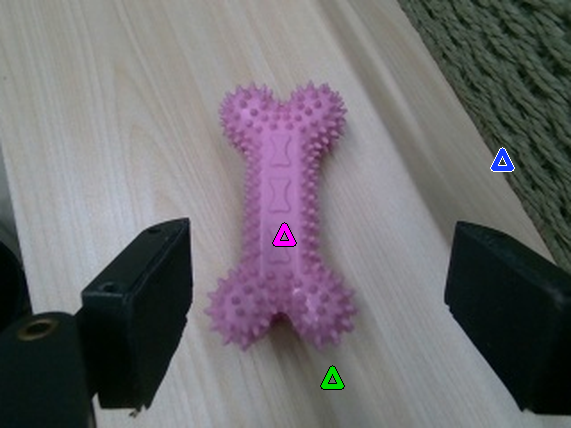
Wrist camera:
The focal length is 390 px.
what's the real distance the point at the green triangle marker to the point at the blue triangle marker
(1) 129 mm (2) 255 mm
1
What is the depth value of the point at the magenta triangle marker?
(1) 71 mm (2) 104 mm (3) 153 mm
3
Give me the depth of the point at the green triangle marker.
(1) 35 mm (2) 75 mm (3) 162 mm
3
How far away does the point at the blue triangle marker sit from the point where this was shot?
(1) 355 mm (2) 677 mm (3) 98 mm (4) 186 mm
4
